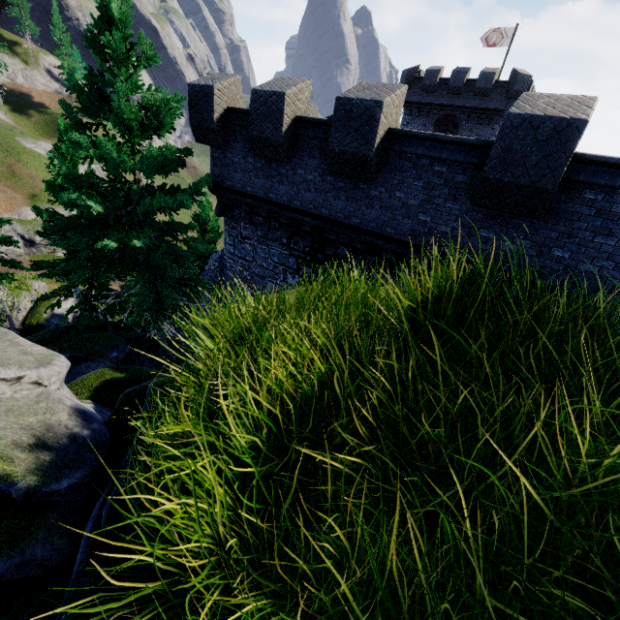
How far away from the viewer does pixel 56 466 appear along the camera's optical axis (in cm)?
318

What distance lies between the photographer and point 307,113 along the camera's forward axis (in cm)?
963

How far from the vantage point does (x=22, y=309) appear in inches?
834

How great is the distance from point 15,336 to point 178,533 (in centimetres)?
441

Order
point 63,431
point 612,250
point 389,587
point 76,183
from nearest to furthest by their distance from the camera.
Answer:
point 389,587 < point 63,431 < point 612,250 < point 76,183

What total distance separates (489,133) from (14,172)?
183ft

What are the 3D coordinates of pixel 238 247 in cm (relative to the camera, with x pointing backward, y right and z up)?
(-1330, -306, 268)

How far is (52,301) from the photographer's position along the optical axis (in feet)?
72.3

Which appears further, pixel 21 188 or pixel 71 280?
pixel 21 188

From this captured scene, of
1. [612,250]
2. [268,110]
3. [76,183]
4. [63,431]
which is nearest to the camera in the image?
[63,431]

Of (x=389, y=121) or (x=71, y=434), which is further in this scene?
(x=389, y=121)

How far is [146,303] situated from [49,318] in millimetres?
16909

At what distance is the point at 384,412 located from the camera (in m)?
1.73

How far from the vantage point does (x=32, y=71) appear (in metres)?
60.6

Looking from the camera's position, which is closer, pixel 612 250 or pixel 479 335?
pixel 479 335

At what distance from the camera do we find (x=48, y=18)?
6719cm

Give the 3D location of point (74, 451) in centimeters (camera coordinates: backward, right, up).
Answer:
(-345, -263, -158)

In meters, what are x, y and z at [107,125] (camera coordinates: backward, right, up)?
(-9.88, -6.47, 5.88)

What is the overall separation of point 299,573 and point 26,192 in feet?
178

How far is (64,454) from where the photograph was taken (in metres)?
3.34

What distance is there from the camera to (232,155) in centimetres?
1116

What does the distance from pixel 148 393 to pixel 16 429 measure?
136 centimetres

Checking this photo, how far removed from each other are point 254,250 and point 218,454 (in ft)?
38.2
